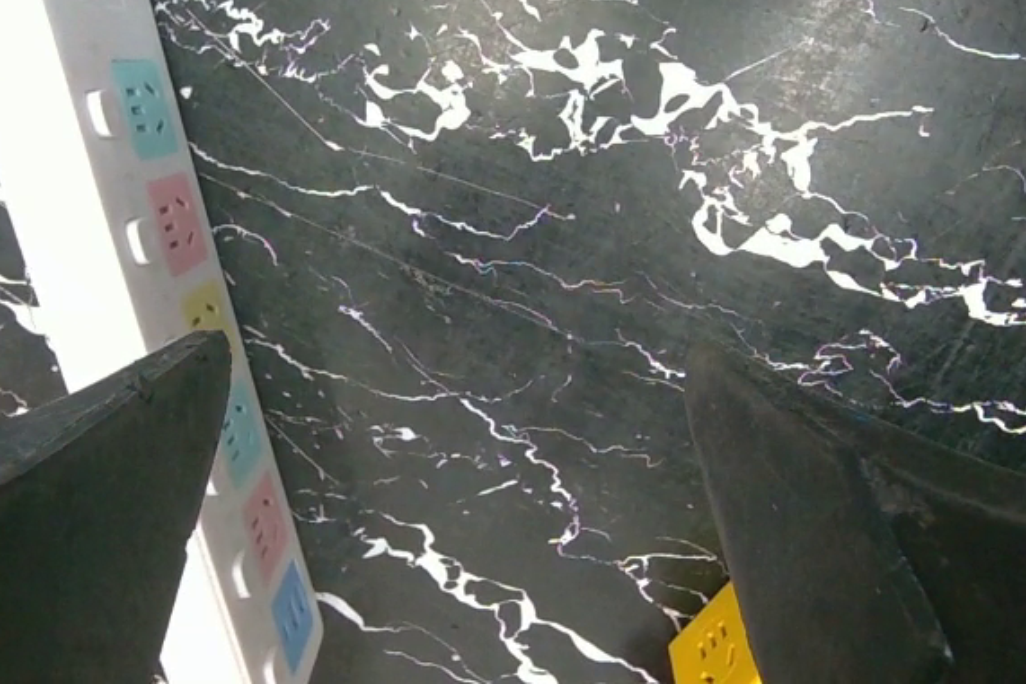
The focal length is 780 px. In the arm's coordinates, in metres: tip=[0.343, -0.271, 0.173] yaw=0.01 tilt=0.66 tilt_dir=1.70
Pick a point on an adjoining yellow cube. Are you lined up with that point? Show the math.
Adjoining yellow cube: pixel (710, 648)
Where the gripper would land if lowered vertically: (496, 216)
Error right in the picture ≈ 0.087 m
Error up in the picture ≈ -0.167 m
Picture right, in the arm's axes = (cos(yaw), sin(yaw)) = (cos(0.01), sin(0.01)) = (1.000, 0.010)
Picture up, in the arm's axes = (-sin(yaw), cos(yaw)) = (-0.010, 1.000)
Move = error right · picture right + error up · picture up = 0.087 · (1.000, 0.010) + (-0.167) · (-0.010, 1.000) = (0.089, -0.166) m
Target = tip + move = (0.343, -0.271) + (0.089, -0.166) = (0.432, -0.437) m
Length of the move = √(0.089² + (-0.166)²) = 0.188 m
Lined up (within 0.02 m)? 0.188 ≥ 0.02, so no
